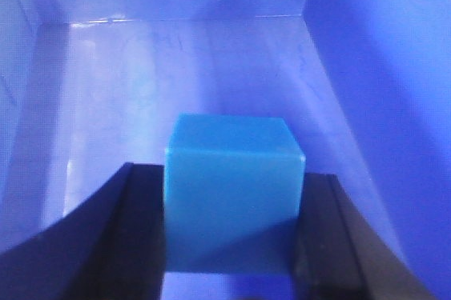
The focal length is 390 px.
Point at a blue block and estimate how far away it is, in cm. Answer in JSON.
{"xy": [234, 173], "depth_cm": 9.4}
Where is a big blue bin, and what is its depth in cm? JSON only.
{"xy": [350, 38], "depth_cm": 36.9}
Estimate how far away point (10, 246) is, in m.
0.299
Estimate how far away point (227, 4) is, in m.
0.464
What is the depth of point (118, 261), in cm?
7.4
